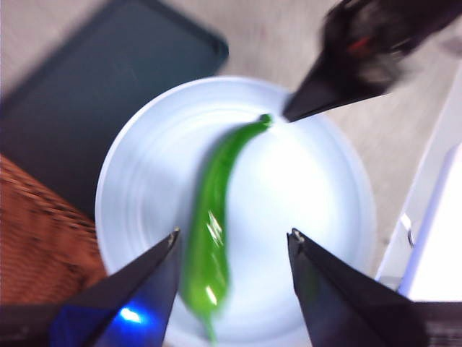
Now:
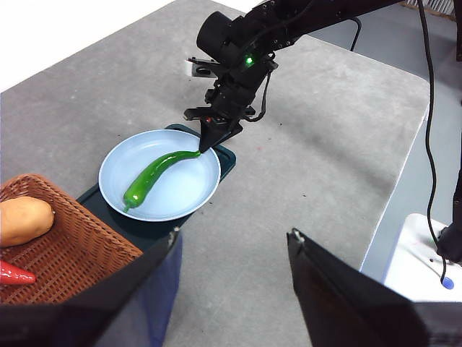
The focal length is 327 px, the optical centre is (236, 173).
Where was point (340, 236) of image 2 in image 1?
[381, 173]
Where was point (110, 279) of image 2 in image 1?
on the gripper
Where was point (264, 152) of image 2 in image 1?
[274, 41]
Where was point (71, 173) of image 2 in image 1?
out of view
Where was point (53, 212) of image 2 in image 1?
out of view
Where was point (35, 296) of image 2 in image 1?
out of view
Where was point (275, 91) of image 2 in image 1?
out of view
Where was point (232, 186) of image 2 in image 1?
hidden
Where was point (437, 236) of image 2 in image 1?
out of view
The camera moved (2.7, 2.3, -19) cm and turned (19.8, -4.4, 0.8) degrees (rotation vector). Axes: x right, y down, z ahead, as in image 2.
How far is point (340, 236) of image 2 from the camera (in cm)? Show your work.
Match in image 1: (381, 173)
Lens distortion: small
Without the rotation = (381, 173) rotated by (-19.8, 4.4, -0.8) degrees = (424, 291)
Shift in x = 424 - 340 = 84 px
Pixels from centre = 424 - 236 = 188 px
Depth = (focal length · move right - pixels from centre · move ahead) / shift = (327 · 2.7 - 188 · (-19)) / 84 = (882.9 - (-3572)) / 84 = 4454.9 / 84 = 53.0 cm
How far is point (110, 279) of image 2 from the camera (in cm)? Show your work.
Match in image 1: it moves with the camera, so can't triangulate
Estimated depth ≈ 9.1 cm
